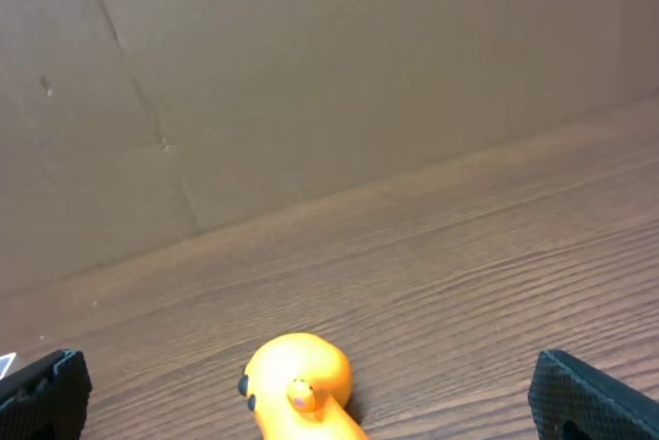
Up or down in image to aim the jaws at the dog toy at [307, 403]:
down
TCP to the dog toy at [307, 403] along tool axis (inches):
4.1
